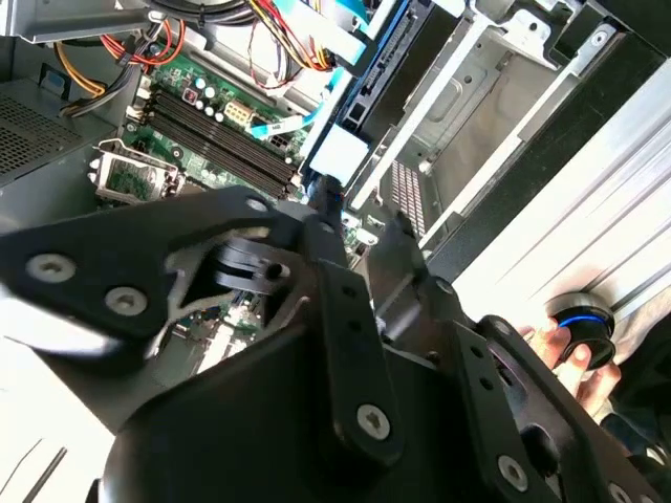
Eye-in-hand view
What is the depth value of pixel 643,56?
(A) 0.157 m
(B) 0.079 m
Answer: (A)
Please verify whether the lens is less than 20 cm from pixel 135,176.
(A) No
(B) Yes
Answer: (A)
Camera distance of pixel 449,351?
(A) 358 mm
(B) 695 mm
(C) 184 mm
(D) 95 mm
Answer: (D)
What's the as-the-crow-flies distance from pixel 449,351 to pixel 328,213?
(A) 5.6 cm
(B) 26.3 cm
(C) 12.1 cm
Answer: (A)
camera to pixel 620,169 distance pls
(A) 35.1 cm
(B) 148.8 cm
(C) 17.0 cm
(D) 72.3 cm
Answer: (A)
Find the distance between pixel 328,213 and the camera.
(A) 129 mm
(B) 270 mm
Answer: (A)
